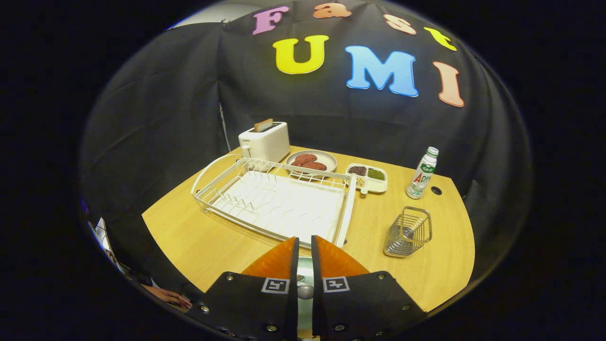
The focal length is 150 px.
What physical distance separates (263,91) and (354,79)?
0.496 m

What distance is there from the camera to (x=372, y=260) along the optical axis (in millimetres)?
272

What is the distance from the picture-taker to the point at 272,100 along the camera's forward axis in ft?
2.473

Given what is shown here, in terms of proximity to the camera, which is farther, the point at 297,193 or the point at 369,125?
the point at 369,125

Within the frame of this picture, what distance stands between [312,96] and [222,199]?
66.7 cm

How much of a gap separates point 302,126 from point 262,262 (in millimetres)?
805

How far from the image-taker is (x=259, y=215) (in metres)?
0.384

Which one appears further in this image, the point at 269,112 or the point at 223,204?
the point at 269,112

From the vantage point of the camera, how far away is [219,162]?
0.712m

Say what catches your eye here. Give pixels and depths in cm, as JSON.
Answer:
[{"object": "bottle", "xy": [423, 174], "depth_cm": 38.3}, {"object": "white toaster", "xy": [265, 141], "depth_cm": 50.4}, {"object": "plate", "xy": [327, 159], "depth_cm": 65.2}, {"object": "table", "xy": [199, 237], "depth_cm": 32.0}, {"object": "basket", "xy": [408, 232], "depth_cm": 30.1}, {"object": "rack", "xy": [279, 201], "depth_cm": 43.0}]

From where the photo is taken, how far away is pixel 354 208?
425 mm

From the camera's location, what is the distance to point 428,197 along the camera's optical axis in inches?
17.29

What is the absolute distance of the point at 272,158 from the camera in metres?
0.580

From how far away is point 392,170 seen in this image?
607 mm

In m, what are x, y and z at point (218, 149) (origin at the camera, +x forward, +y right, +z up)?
(0.918, -0.606, 0.213)

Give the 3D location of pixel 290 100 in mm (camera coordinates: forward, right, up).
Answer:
(725, -89, 464)

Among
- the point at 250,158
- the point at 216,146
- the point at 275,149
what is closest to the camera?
the point at 250,158

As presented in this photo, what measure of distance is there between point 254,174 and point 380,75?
74.5 centimetres
